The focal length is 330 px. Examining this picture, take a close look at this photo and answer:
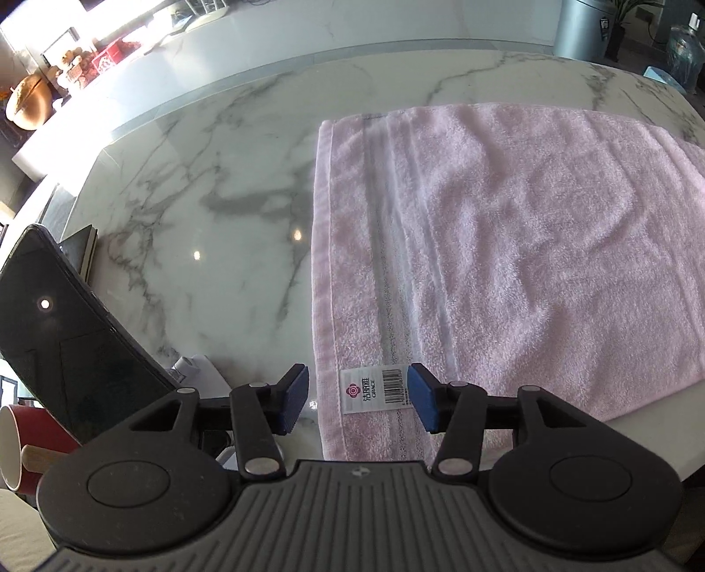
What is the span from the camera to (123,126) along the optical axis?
3.862 feet

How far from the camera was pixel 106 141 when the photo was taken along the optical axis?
45.90 inches

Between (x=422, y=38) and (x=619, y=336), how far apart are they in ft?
4.57

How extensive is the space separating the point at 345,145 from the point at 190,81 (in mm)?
1345

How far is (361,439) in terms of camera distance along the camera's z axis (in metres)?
0.20

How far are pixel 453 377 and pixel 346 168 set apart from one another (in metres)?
0.20

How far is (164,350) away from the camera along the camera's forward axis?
0.24 m

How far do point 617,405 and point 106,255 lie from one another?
1.646ft

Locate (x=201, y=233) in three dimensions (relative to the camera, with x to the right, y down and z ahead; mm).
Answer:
(-145, -56, 278)

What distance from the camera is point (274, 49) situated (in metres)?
1.04

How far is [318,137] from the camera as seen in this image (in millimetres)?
305

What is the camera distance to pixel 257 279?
9.85 inches

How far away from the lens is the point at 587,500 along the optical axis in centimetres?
4.2

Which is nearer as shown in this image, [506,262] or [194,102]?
[506,262]

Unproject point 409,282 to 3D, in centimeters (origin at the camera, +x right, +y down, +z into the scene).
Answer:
(3.6, -0.9, 23.2)

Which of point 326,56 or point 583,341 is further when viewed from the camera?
point 326,56

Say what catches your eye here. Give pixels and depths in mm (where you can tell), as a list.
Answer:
- white label (371, 391): 207 mm
- marble table (198, 211): 290 mm
- pink towel (506, 246): 232 mm
- dark tablet-like screen (66, 342)
- red mug (18, 449)

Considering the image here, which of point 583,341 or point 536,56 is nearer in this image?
point 583,341
